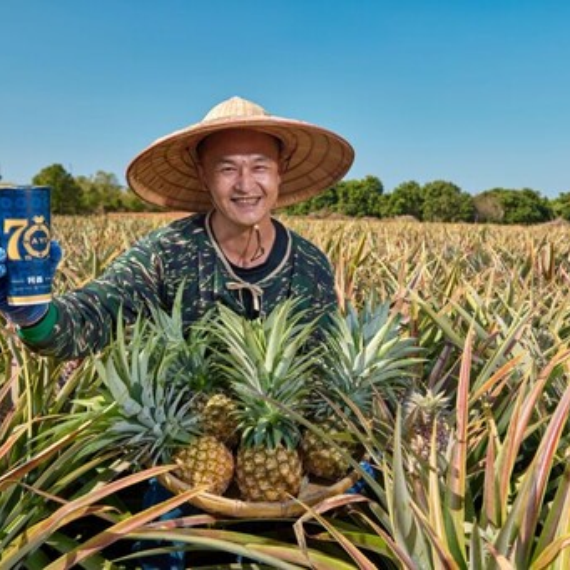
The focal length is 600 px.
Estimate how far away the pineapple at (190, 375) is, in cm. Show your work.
Opposite edges: (180, 288), (229, 447)
Real size ≈ 35.8 cm
Size in the image = sqrt((229 - 180)^2 + (447 - 288)^2) = 166 px
Distance from the camera = focal length * real size / size in the image = 600 * 35.8 / 166 = 129.4 cm
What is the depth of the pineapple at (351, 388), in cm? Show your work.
Opposite edges: (402, 321), (304, 460)
Real size ≈ 36.9 cm
Size in the image = sqrt((402 - 304)^2 + (460 - 321)^2) = 170 px
Distance from the camera = focal length * real size / size in the image = 600 * 36.9 / 170 = 130.2 cm
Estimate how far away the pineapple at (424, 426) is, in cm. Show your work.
Opposite edges: (425, 388), (425, 457)
Real size ≈ 13.8 cm
Size in the image = 457 - 388 = 69 px
Distance from the camera = focal length * real size / size in the image = 600 * 13.8 / 69 = 120.0 cm
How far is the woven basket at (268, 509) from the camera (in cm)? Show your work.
Opposite edges: (158, 480), (356, 481)
Real size ≈ 38.2 cm
Size in the image = sqrt((356 - 158)^2 + (481 - 480)^2) = 198 px
Distance from the camera = focal length * real size / size in the image = 600 * 38.2 / 198 = 115.8 cm
